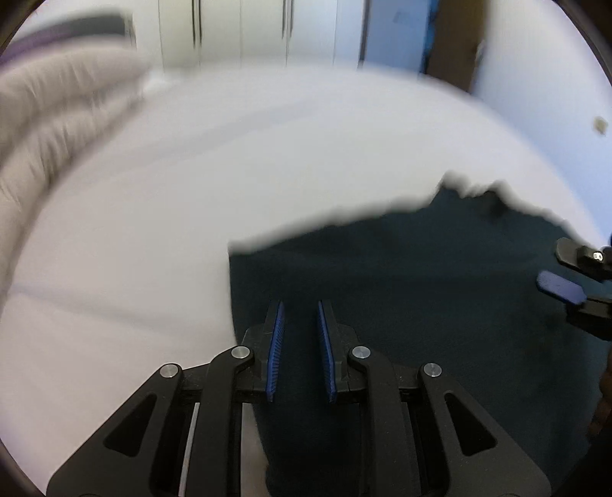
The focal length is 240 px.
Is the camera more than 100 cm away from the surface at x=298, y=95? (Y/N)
N.

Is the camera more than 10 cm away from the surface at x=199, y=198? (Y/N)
Y.

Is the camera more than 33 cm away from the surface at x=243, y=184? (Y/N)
N.

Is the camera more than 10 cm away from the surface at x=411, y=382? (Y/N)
N.

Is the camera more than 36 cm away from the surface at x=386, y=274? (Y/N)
N.

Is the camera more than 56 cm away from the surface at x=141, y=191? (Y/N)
N.

